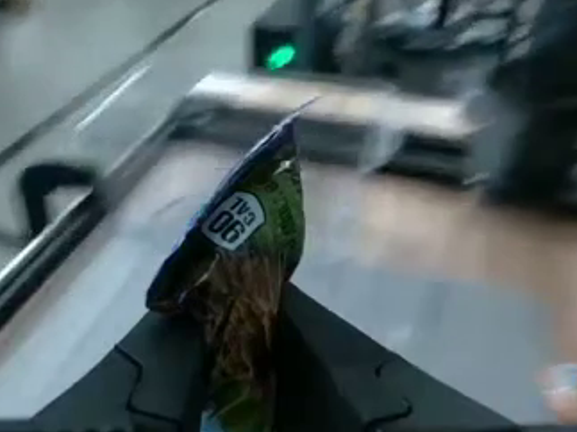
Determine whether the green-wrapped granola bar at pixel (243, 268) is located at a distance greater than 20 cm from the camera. No.
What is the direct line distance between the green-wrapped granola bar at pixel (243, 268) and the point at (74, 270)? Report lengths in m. 0.415 m.
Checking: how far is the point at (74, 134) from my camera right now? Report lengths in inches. 92.6 in.
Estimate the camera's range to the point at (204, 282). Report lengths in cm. 8.4 cm.
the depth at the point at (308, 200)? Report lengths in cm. 56.4 cm.
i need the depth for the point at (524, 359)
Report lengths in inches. 16.7 in.
